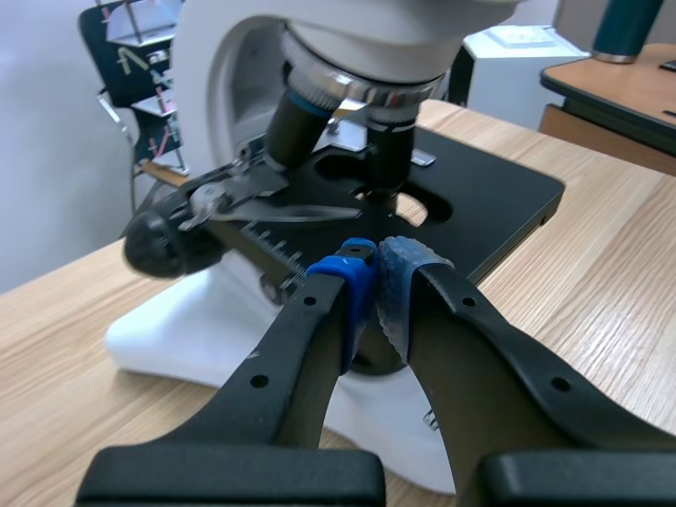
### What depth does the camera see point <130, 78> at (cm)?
108.5 centimetres

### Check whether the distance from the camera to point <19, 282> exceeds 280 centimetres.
no

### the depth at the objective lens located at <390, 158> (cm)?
18.1 centimetres

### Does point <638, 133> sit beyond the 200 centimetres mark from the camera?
no

